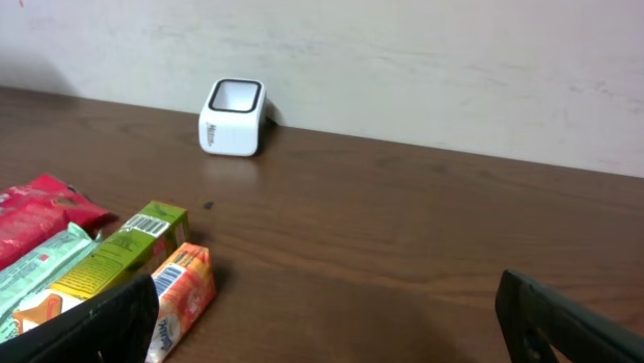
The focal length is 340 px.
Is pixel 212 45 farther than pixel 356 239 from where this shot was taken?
Yes

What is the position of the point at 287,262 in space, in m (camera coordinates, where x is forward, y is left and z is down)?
(0.331, 0.034, 0.079)

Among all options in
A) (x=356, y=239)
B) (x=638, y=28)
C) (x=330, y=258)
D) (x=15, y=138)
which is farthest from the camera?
(x=15, y=138)

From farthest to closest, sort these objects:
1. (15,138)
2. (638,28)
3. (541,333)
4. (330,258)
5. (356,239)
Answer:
1. (15,138)
2. (638,28)
3. (356,239)
4. (330,258)
5. (541,333)

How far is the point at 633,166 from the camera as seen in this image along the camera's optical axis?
0.549m

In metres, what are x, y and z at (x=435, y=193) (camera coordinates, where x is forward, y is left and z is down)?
(0.463, -0.156, 0.017)

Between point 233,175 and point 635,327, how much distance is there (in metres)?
0.452

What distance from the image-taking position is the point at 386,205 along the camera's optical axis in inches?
16.89

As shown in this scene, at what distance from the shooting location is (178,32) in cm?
57.7

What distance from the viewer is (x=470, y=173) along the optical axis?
0.523 metres

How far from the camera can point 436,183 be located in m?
0.486

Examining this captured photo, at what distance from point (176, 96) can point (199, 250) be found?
469 mm

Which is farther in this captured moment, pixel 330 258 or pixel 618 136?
pixel 618 136

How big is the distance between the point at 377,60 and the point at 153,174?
37.7 cm

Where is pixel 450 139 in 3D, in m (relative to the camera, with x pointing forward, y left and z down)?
(0.583, -0.223, -0.072)

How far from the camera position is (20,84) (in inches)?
27.09

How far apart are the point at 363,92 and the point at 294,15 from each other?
164mm

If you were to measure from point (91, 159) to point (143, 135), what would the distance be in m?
0.095

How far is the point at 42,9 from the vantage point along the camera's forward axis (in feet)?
1.976

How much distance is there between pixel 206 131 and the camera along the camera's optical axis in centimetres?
49.1

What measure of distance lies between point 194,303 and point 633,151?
2.218 ft

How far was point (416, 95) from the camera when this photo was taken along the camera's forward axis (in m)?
0.555

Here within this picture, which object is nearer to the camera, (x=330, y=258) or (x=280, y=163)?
(x=330, y=258)
